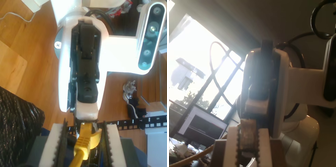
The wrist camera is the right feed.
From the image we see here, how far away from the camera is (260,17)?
2481 mm

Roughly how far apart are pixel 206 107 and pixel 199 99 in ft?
0.53

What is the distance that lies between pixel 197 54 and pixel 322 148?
2.30 m

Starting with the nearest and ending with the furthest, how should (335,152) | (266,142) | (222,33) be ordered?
(266,142)
(222,33)
(335,152)

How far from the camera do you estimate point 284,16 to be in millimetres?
2265

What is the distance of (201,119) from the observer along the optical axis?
2.12 metres

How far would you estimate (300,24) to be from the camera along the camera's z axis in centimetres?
224.5

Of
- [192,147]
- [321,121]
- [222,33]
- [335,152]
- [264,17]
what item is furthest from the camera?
[321,121]

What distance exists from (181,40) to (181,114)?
978 mm

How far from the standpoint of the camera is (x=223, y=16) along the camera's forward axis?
110.22 inches

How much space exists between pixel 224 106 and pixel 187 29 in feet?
4.01

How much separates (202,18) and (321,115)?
2442mm

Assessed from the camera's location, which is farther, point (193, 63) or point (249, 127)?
point (193, 63)

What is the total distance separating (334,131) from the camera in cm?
325.3

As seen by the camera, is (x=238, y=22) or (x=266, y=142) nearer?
(x=266, y=142)

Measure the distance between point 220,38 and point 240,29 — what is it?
0.33m

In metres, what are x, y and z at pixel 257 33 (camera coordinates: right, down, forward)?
(0.072, -0.663, 2.827)

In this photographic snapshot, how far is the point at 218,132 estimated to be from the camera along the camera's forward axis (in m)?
2.24

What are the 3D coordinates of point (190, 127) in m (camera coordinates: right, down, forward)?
(-0.601, 0.428, 2.071)

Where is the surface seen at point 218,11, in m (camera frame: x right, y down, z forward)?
(-0.443, -0.928, 2.767)

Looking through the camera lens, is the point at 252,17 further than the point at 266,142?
Yes

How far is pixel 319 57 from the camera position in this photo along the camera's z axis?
8.815 ft

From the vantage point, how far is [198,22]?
2.77 m
